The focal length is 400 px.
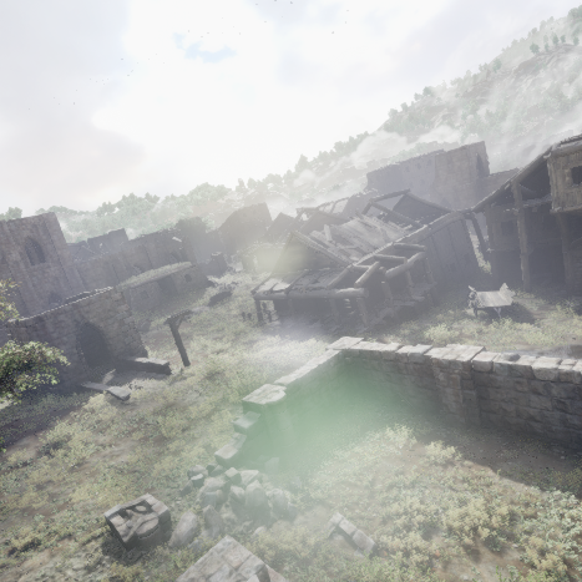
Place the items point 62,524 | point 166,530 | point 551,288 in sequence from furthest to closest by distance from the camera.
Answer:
point 551,288, point 62,524, point 166,530

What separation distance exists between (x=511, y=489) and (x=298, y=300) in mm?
22117

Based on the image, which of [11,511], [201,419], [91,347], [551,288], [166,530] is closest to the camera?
[166,530]

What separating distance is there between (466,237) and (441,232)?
352cm

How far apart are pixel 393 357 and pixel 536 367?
4.80 metres

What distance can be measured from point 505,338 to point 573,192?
27.7 ft

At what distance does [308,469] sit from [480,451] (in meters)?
5.26

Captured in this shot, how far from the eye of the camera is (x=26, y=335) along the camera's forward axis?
22.1 metres

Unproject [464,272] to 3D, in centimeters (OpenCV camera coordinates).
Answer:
(1459, -152, 3429)

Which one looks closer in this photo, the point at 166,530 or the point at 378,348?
the point at 166,530

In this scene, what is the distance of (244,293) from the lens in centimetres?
4096

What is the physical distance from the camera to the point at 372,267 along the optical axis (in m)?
24.9

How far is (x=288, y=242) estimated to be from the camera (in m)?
30.5

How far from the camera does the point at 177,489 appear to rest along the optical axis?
1270 centimetres

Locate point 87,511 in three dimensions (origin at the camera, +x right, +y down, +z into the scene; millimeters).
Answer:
(-6530, 7095, 12406)

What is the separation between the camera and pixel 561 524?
923 cm

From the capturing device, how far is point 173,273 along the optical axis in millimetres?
42773

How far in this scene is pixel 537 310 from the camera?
23413 mm

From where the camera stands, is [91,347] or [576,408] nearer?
[576,408]

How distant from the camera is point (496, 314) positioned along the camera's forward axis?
23486 mm

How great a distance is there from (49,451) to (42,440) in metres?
1.04

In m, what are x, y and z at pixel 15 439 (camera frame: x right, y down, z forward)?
(-12.43, 6.70, 17.39)

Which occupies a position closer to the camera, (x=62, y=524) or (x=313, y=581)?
(x=313, y=581)
